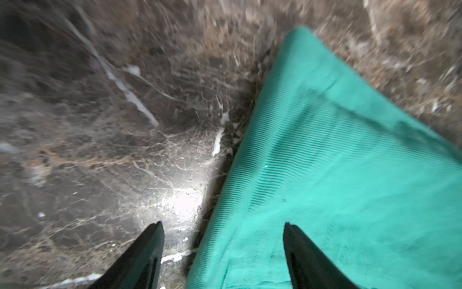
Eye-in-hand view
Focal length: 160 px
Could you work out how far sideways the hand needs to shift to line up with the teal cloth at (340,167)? right 10.5 centimetres
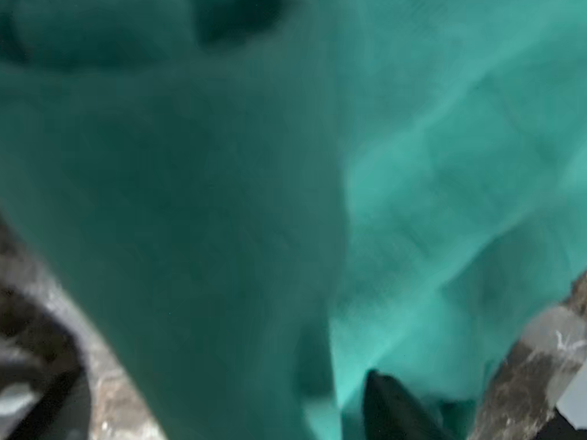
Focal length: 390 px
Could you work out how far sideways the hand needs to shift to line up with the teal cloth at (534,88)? right 8.8 centimetres
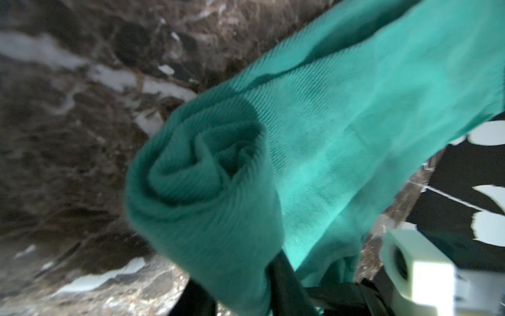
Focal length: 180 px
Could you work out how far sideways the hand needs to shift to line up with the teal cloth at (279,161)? right 1.7 centimetres
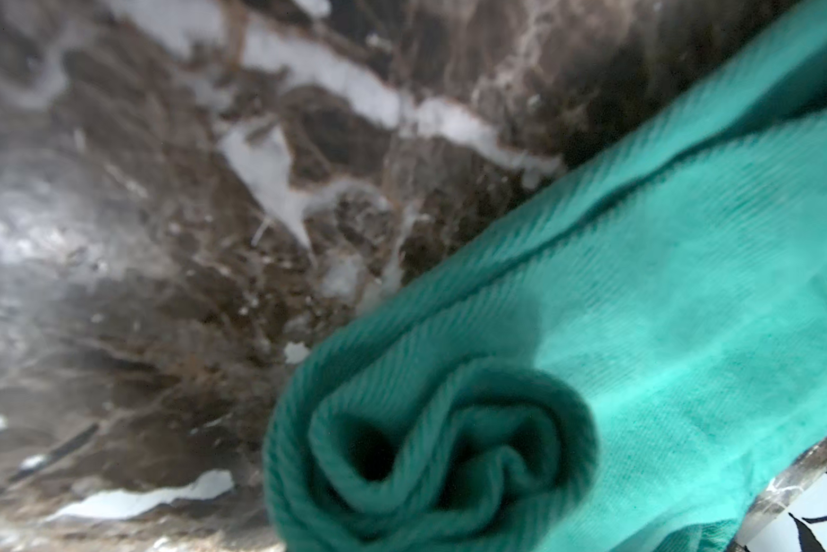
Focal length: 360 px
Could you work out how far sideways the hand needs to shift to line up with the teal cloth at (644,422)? right 7.6 centimetres
